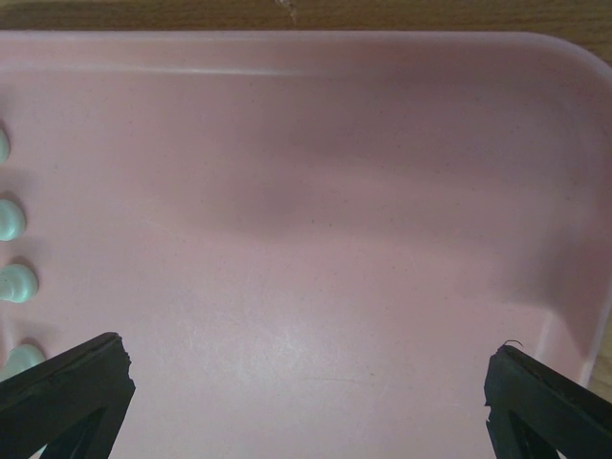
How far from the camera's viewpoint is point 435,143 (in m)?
0.11

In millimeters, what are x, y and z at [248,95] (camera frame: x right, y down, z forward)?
(-18, -41, 114)

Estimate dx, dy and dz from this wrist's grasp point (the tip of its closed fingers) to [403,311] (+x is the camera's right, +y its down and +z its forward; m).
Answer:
(0.030, -0.007, 0.025)

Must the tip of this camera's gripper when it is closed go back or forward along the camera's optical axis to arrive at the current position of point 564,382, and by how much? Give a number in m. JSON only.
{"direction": "back", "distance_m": 0.025}

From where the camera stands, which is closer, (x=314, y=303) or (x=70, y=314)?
(x=314, y=303)

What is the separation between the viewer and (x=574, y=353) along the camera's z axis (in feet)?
0.35

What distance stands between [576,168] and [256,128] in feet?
0.30

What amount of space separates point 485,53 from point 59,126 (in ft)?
0.45

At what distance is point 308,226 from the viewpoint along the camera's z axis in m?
0.12

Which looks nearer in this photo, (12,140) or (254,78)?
(254,78)

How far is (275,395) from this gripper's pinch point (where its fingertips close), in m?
0.05

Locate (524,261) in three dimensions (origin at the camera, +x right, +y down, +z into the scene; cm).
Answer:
(6.4, 1.0, 10.9)

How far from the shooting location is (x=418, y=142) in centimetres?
10.7

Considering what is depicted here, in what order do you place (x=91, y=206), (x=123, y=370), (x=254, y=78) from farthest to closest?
(x=91, y=206)
(x=254, y=78)
(x=123, y=370)

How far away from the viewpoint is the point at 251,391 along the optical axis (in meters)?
0.14

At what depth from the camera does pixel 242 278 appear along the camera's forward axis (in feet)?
0.43

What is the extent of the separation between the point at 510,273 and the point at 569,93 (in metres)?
0.05

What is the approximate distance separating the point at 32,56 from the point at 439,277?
0.15 metres

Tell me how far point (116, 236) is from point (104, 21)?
0.236 ft

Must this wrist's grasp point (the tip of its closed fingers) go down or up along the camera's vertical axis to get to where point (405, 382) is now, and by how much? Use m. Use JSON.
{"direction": "down", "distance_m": 0.018}

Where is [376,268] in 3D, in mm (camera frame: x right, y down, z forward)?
(22, 12, 119)

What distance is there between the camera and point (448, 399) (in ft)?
0.41

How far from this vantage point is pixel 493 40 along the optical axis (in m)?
0.09

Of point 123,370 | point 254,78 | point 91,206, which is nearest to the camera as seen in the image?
point 123,370

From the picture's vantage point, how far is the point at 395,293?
12.0 centimetres

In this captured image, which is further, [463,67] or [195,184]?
[195,184]

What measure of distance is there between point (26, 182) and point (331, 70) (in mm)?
121
